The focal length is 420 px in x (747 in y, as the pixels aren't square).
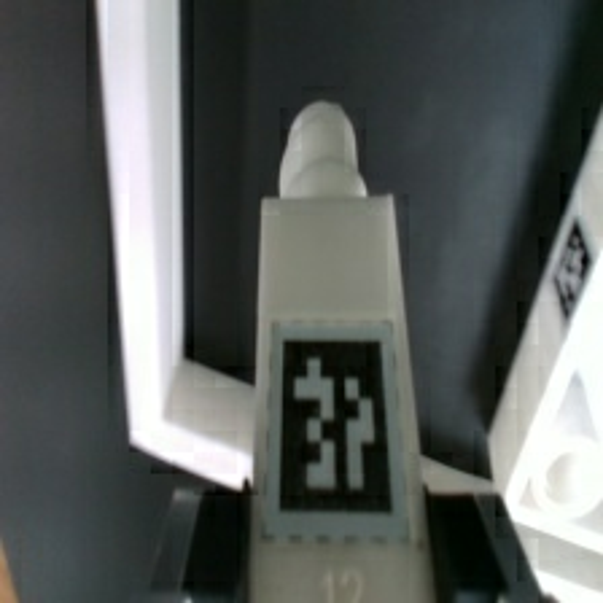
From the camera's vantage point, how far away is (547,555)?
0.25 meters

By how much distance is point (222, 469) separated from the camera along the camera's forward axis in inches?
9.77

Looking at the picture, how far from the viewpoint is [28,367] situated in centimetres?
29.7

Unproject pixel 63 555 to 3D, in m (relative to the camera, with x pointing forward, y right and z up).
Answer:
(0.377, -0.215, -0.129)

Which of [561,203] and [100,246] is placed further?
[100,246]

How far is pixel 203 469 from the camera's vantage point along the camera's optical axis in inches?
9.89

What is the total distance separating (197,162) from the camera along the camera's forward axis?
0.715 ft

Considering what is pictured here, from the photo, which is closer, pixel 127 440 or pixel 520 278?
pixel 520 278

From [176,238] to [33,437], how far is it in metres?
0.18

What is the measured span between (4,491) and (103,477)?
10.6cm

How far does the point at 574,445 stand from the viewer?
20.3cm

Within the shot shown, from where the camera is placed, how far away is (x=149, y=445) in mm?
252

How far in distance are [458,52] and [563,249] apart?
0.07 m

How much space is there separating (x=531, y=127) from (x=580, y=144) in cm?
2.0

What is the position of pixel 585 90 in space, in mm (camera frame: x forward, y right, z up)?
(175, 115, 48)

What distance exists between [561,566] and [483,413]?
67mm

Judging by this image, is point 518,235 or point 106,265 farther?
point 106,265

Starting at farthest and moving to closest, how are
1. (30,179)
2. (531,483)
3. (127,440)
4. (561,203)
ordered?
(127,440) → (30,179) → (531,483) → (561,203)

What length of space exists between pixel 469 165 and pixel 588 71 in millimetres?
49

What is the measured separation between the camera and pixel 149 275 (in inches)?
8.38

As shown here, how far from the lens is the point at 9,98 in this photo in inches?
8.83

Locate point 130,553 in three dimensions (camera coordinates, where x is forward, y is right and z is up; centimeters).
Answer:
(35.6, -14.6, -12.0)

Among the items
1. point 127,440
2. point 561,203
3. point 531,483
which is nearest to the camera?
point 561,203
